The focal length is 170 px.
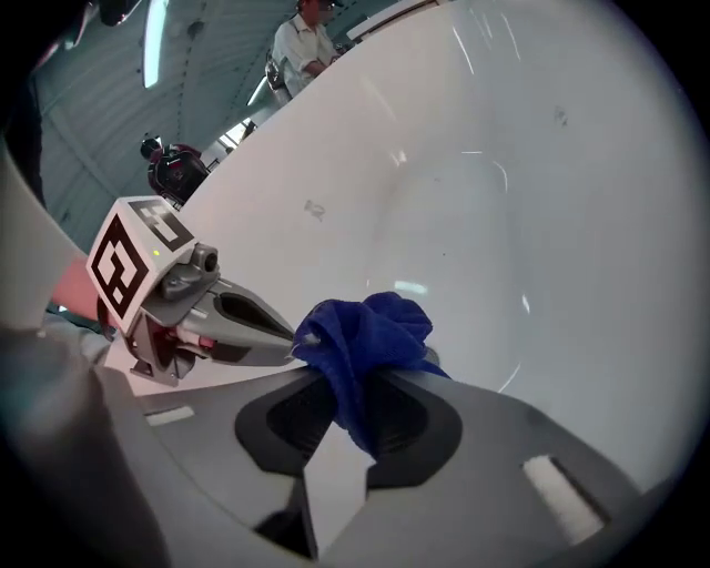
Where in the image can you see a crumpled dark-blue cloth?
(366,334)

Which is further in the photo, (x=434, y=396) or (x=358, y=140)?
(x=358, y=140)

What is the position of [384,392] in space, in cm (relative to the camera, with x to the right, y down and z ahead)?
(1.9, 5.9, 8.4)

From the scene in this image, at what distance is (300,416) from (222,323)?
9.4 centimetres

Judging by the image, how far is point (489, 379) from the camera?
0.646 feet

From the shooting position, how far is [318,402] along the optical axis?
8.4cm

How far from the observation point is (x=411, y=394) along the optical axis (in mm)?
68

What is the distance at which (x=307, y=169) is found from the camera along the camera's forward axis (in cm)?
40.4

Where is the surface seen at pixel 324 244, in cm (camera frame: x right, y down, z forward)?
(-6.6, -10.3, 42.0)

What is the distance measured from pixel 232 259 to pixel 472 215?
20.67 inches

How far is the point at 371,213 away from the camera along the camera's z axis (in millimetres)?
526

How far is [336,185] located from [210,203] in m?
0.334

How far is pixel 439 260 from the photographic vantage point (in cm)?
35.7

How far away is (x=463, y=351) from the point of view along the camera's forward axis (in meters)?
0.250

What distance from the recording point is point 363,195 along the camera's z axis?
1.682 ft

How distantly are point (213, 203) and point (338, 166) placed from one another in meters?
0.363

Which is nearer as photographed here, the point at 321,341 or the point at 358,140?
the point at 321,341
